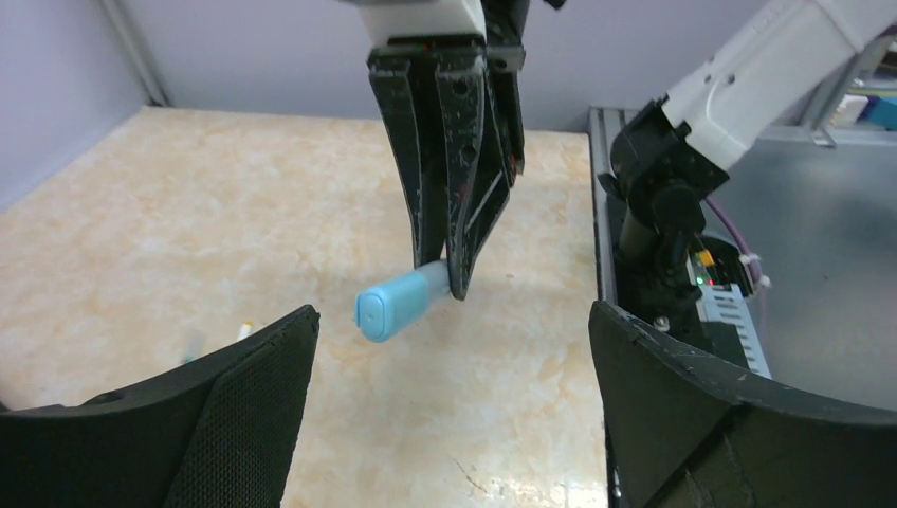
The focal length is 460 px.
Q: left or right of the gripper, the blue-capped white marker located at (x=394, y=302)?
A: left
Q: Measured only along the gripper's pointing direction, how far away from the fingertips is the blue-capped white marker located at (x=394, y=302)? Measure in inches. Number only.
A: 1.0
